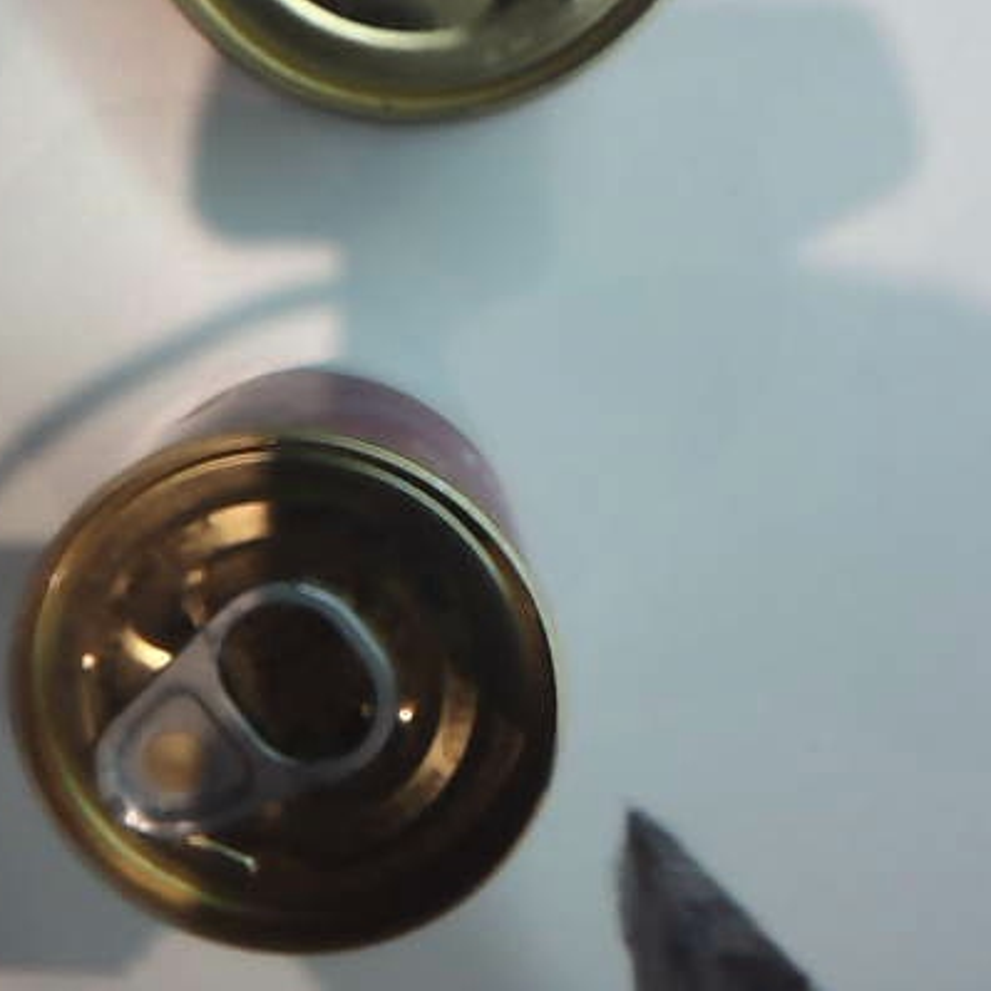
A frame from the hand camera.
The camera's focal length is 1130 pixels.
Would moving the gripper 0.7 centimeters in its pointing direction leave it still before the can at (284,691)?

Yes

